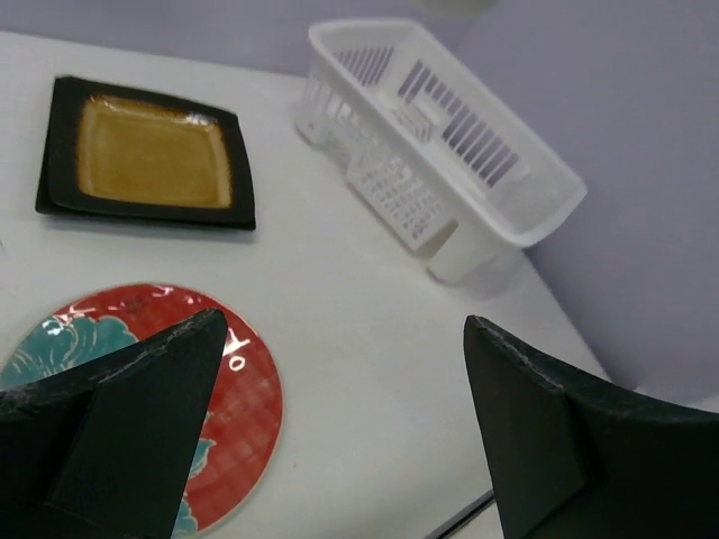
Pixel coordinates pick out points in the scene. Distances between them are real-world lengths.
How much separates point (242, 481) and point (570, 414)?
337 millimetres

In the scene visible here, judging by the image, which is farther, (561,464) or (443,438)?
(443,438)

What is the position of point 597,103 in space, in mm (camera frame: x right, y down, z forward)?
(377, -269, 693)

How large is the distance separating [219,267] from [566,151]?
0.60 m

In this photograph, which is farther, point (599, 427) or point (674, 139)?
point (674, 139)

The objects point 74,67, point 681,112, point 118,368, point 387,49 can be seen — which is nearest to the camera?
point 118,368

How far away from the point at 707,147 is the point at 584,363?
1.141ft

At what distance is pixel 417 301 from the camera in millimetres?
589

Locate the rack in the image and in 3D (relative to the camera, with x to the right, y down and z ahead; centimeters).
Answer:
(449, 146), at (16.7, -23.5, 81.4)

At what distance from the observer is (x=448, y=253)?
0.59 m

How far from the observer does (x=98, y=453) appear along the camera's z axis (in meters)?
0.08

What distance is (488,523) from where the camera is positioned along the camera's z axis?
446 millimetres

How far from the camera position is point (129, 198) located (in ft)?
1.45

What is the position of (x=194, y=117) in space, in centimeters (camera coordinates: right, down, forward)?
(-20.5, -19.5, 54.6)

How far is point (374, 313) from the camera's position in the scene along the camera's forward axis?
1.779 ft

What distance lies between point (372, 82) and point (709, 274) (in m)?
0.61

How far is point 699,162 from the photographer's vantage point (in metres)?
0.60

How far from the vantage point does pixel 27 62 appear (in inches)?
20.02
